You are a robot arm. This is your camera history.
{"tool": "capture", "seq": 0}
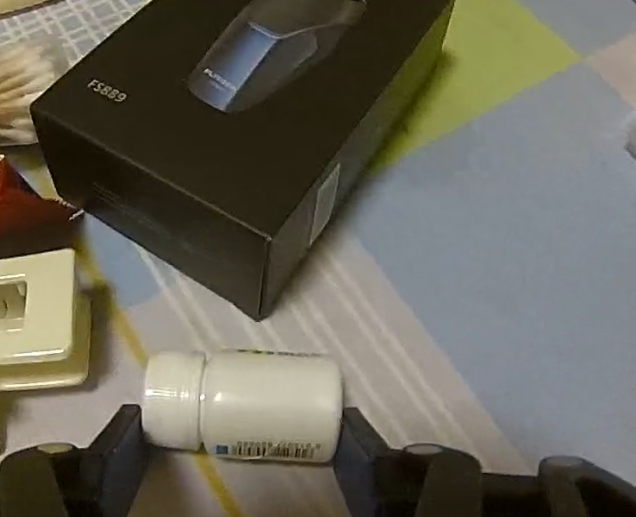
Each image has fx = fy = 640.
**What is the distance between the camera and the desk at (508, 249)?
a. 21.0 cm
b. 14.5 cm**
a

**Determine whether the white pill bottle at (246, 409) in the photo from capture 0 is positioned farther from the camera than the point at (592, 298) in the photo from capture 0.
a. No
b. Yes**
a

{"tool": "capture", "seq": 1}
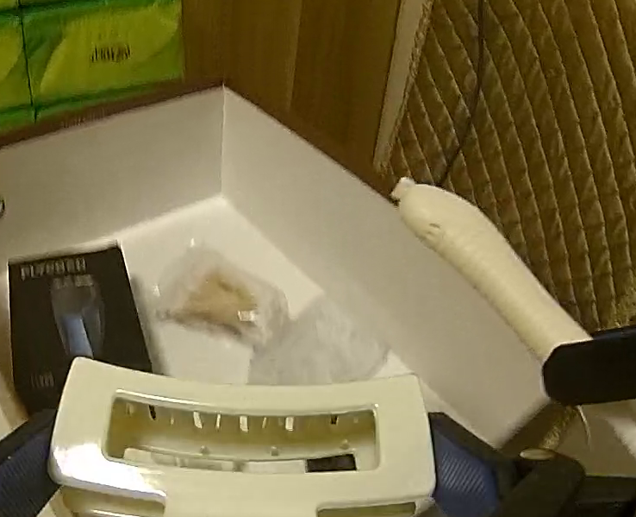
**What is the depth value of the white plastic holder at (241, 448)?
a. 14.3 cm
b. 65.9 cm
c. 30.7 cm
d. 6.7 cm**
a

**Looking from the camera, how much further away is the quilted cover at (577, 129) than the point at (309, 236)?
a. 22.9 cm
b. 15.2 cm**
a

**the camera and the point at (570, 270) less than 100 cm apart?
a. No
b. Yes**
b

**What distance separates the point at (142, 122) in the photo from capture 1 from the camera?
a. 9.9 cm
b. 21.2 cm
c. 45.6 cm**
c

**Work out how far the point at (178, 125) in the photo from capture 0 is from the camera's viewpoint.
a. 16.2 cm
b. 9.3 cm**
a

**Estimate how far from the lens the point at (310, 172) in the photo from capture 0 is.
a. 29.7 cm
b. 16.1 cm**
b

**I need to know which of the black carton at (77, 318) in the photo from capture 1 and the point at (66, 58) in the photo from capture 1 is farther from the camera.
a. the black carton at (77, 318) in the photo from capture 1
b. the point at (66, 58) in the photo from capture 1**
b

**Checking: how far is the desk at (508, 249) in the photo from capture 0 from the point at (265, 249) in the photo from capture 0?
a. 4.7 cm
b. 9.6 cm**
b

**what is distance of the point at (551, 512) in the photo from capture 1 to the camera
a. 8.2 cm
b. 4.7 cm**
a

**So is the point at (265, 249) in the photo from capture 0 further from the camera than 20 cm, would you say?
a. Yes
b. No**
b

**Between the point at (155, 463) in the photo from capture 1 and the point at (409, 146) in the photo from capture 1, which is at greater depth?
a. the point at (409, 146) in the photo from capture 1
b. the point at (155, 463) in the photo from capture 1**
a

